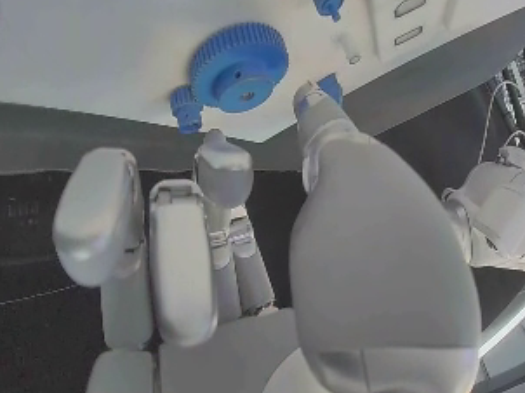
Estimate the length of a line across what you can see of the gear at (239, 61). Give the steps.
True size ≈ 4.6 cm
Edge pixels: (239, 23), (239, 112)
Size in the image = 112 − 23 = 89 px
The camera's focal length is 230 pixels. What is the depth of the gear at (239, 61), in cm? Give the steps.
Distance = focal length × true size / size in the image = 230 × 4.6 / 89 = 11.9 cm
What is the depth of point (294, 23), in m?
0.12
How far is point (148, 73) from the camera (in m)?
0.11
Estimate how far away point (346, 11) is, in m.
0.13
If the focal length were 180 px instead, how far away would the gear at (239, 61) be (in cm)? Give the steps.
Distance = focal length × true size / size in the image = 180 × 4.6 / 89 = 9.3 cm
